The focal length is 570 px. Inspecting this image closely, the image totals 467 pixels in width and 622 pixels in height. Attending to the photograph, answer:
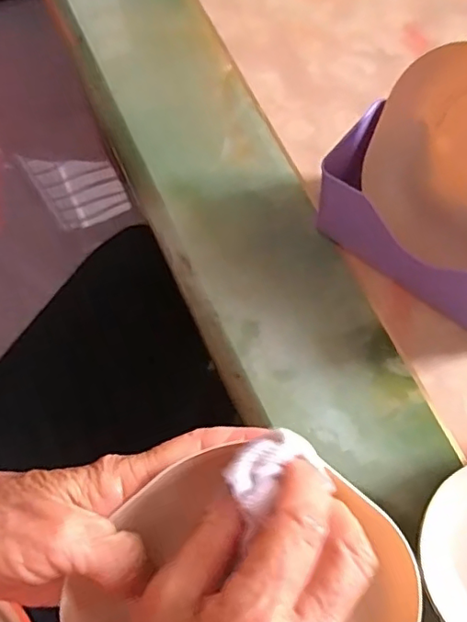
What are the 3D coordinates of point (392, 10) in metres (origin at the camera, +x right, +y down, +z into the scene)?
(0.125, -0.229, 0.452)

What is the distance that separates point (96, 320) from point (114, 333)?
0.057 ft

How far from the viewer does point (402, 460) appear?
1.014 ft

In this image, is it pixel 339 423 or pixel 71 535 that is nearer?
pixel 71 535

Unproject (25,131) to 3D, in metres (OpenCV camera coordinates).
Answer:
(-0.425, -0.364, 1.280)

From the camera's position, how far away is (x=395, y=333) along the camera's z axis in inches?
13.26

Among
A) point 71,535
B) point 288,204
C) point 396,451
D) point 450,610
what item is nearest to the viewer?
point 71,535

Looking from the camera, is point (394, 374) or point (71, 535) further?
point (394, 374)

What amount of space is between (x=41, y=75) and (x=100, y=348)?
907mm

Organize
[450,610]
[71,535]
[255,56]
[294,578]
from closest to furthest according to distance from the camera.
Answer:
1. [294,578]
2. [71,535]
3. [450,610]
4. [255,56]

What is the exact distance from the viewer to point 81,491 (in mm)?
234

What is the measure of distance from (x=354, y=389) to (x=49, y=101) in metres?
1.11

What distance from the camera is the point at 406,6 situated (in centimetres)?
45.2

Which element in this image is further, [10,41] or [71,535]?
[10,41]

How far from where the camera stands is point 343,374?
0.33 meters

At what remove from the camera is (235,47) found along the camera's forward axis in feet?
1.44

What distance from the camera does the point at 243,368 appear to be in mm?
339

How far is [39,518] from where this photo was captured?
223 millimetres

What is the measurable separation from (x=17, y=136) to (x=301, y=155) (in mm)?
1040

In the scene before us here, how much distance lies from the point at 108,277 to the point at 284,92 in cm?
20.3

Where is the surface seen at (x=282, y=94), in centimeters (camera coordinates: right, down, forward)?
(3.7, -15.3, 42.2)

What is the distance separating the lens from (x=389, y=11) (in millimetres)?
452

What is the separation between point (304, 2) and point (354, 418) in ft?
1.07
